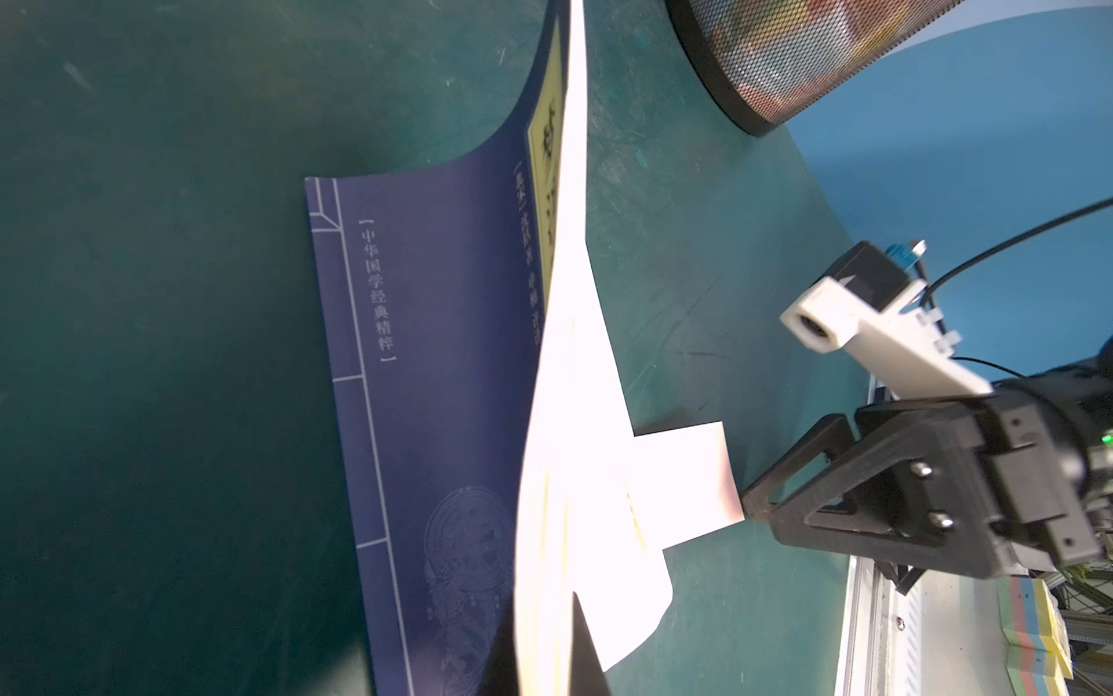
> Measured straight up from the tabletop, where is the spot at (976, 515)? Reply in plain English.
Relative to the tabletop, the height of the spot at (976, 515) is 9.5 cm.
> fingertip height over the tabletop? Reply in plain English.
To bring its tips level with the tabletop, the hand must descend 5.3 cm.
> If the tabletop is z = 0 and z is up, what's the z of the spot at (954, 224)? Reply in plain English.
Relative to the tabletop, the height of the spot at (954, 224) is 7.7 cm.
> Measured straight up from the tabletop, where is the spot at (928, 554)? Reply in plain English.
Measured up from the tabletop, the spot at (928, 554) is at 7.5 cm.
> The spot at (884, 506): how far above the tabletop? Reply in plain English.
Relative to the tabletop, the height of the spot at (884, 506) is 6.3 cm.
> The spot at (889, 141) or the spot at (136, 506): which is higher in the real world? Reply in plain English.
The one that's higher is the spot at (889, 141).
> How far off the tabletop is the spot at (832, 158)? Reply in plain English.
The spot at (832, 158) is 1.7 cm above the tabletop.
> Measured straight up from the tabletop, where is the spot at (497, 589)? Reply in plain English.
Measured up from the tabletop, the spot at (497, 589) is at 1.8 cm.
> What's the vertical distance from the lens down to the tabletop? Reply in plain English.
The camera is 14.0 cm above the tabletop.
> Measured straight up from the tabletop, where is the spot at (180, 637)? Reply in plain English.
Measured up from the tabletop, the spot at (180, 637) is at 0.0 cm.
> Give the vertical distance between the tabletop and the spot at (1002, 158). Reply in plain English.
Measured up from the tabletop, the spot at (1002, 158) is at 12.3 cm.
